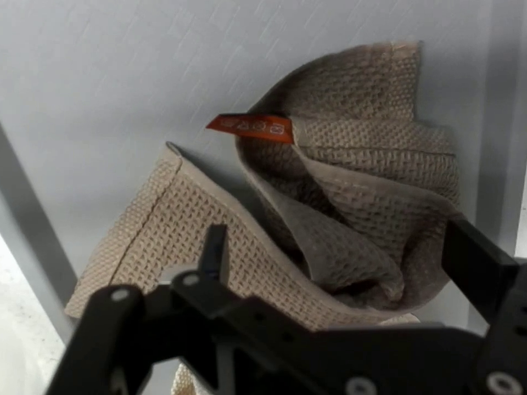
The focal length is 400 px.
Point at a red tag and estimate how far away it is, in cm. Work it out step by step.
Pixel: (246, 125)
Endpoints: (214, 119), (291, 131)
Span in pixels = √((291 - 214)² + (131 - 119)²) = 78 px
Real span ≈ 3.9 cm
Distance = focal length × real span / span in pixels = 400 × 3.9 / 78 = 20.0 cm
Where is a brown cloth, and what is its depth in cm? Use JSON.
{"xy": [356, 187], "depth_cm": 18.8}
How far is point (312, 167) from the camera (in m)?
0.191
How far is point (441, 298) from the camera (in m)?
0.301
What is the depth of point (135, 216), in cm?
22.6
